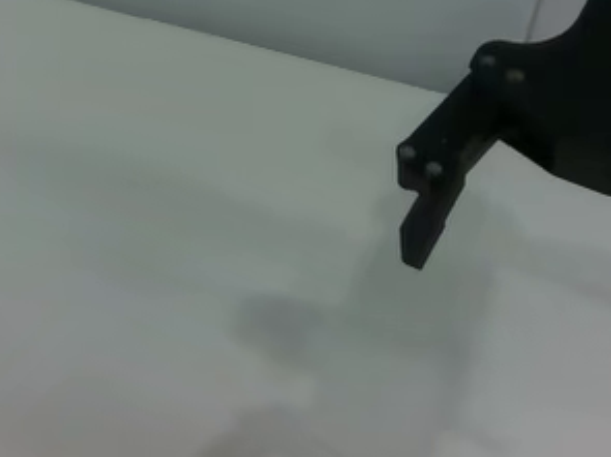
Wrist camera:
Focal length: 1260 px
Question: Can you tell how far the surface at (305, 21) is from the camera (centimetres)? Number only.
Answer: 91

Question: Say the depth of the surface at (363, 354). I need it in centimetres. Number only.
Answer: 57

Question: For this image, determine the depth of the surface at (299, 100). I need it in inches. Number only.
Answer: 33

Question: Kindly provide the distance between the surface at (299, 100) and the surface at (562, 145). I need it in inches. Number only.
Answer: 17

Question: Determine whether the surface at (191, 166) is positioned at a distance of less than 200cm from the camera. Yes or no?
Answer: yes

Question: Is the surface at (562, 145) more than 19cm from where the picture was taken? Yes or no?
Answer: yes

